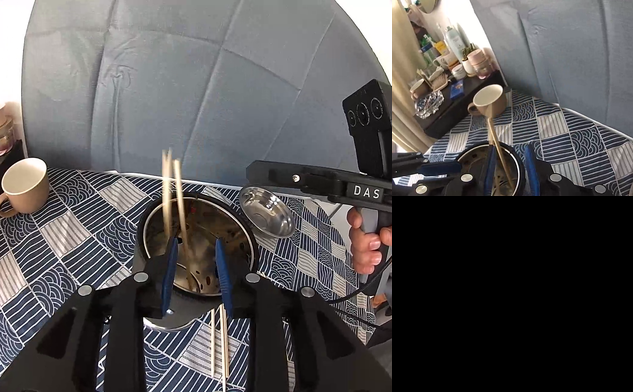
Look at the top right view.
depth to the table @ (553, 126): 38.1 centimetres
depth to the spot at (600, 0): 16.1 centimetres
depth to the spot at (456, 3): 45.0 centimetres
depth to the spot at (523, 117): 43.8 centimetres
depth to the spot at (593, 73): 26.4 centimetres
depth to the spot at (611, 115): 28.8 centimetres
